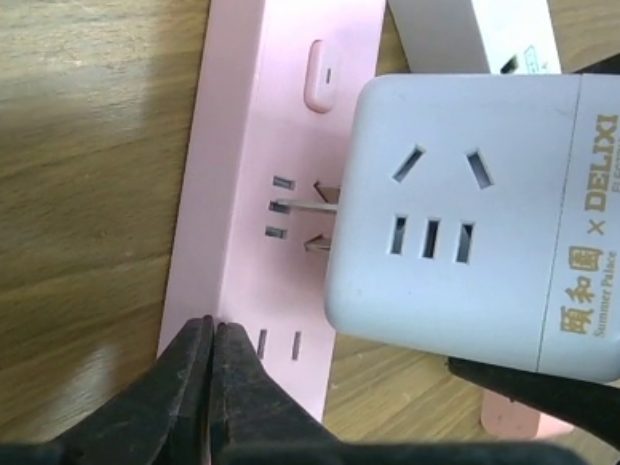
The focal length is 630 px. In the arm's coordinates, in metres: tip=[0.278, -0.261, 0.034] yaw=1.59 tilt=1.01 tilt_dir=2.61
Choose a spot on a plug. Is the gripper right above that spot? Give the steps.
Plug: at (499, 238)
Going straight down, the gripper lands at: (156, 318)
Error right in the image: about 0.019 m
Error up in the image: about 0.024 m
Image right, in the arm's axes = (cos(yaw), sin(yaw)) = (cos(1.59), sin(1.59)) = (-0.019, 1.000)
Image up, in the arm's axes = (-sin(yaw), cos(yaw)) = (-1.000, -0.019)
Move = error right * image right + error up * image up = 0.019 * (-0.019, 1.000) + 0.024 * (-1.000, -0.019) = (-0.024, 0.019) m
Goal = tip + move = (0.278, -0.261) + (-0.024, 0.019) = (0.254, -0.242) m
Length of the move = sqrt((-0.024)^2 + 0.019^2) = 0.031 m
Lined up (within 0.02 m)? 0.031 >= 0.02, so no
